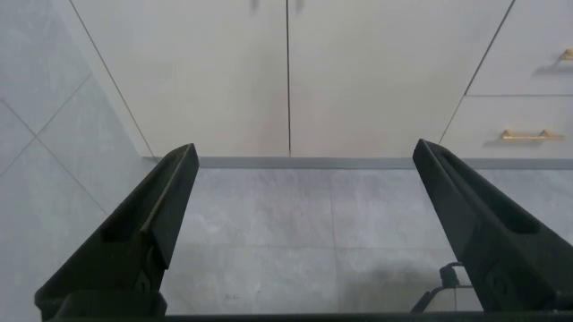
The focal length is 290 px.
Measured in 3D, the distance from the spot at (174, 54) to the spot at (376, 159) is 68.9 cm.
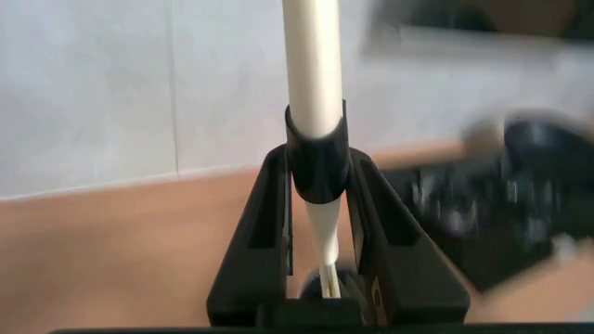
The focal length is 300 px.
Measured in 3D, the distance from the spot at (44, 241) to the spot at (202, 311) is 30.7 cm.
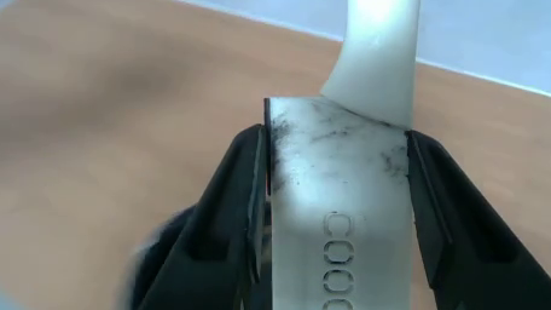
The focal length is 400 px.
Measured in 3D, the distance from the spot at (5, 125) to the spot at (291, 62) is 52.6 cm.
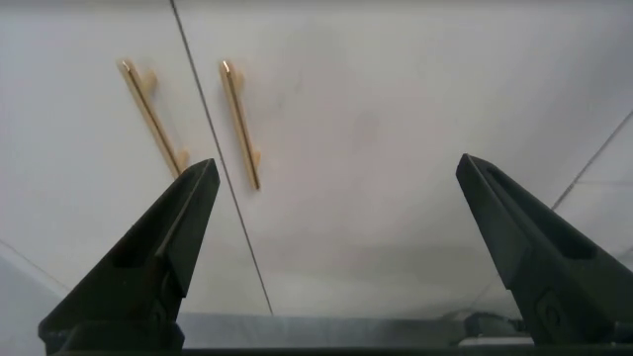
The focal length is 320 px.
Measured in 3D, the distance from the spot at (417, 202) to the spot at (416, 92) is 16.6 cm.
